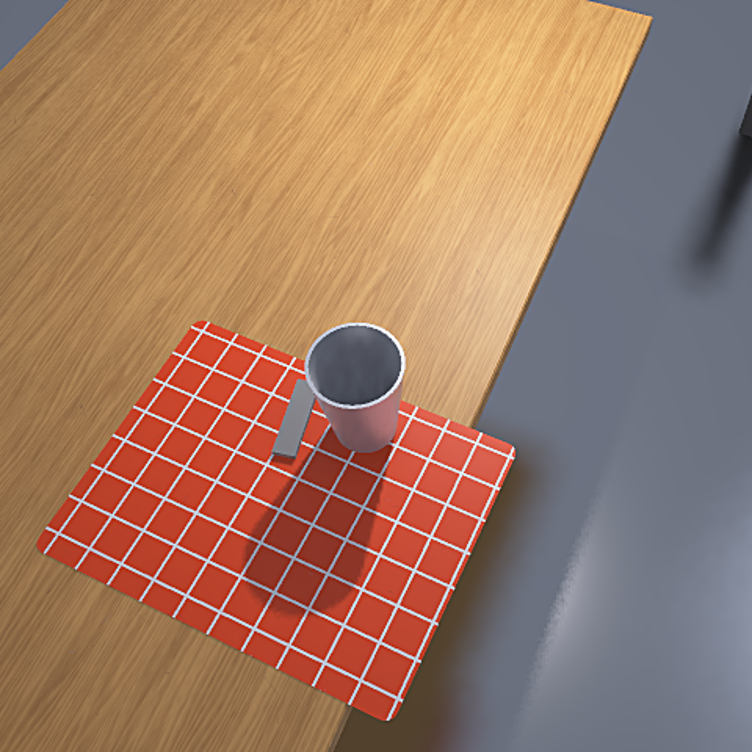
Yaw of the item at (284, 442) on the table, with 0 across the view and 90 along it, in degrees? 75
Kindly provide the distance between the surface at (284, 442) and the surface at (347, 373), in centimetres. 9
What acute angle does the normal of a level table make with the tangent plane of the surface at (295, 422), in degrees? 89
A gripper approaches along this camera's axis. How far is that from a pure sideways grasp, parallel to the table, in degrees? 59
